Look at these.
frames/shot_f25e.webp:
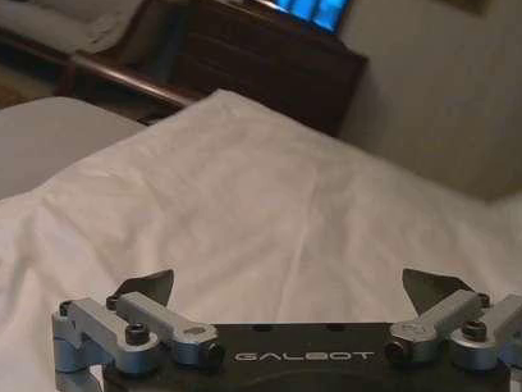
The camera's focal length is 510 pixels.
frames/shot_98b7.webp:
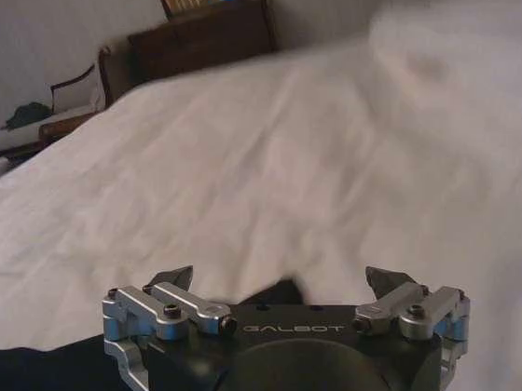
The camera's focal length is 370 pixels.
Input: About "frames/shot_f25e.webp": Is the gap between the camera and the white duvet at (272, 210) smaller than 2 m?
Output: yes
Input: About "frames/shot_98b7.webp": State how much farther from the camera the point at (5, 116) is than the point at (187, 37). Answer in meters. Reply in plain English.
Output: Along the optical axis, the point at (5, 116) lies beyond the point at (187, 37) by 1.00 m.
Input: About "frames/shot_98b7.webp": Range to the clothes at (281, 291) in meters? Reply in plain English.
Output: The clothes at (281, 291) lie at roughly 0.27 m from the camera.
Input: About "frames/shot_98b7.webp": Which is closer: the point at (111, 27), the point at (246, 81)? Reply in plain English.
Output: From the camera's viewpoint, the closer of the point at (111, 27) and the point at (246, 81) is the point at (246, 81).
